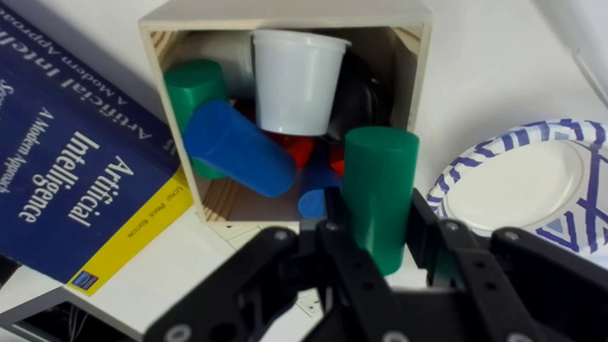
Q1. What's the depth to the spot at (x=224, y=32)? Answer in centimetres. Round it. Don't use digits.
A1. Eighteen centimetres

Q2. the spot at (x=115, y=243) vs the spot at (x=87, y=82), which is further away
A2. The spot at (x=115, y=243)

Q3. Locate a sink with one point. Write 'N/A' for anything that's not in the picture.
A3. N/A

